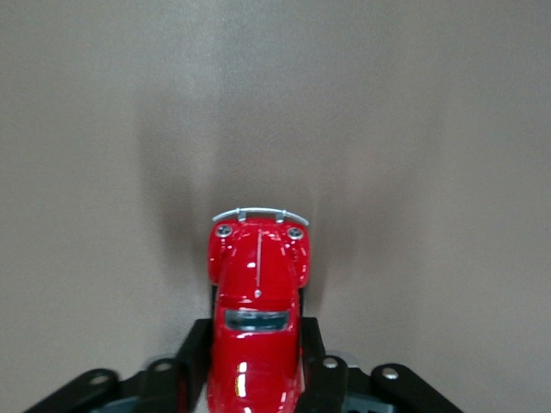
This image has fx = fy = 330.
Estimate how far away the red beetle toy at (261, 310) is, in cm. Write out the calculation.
Real size ~ 3.6 cm
Endpoints: (213, 310), (300, 310)
Size in pixels = 300 - 213 = 87 px
Depth = focal length * real size / size in pixels = 330 * 3.6 / 87 = 13.7 cm
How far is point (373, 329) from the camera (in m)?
0.167
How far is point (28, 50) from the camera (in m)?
0.140
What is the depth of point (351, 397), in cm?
10.3
